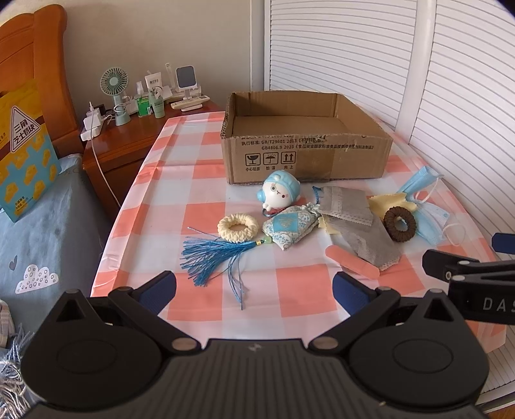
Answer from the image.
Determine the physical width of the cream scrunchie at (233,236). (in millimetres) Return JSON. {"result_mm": 48}
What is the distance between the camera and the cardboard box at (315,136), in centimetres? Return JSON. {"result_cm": 30.0}
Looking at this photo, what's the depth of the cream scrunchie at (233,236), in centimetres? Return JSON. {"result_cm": 27.0}
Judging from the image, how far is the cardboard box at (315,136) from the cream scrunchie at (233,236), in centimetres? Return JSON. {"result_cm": 16.9}
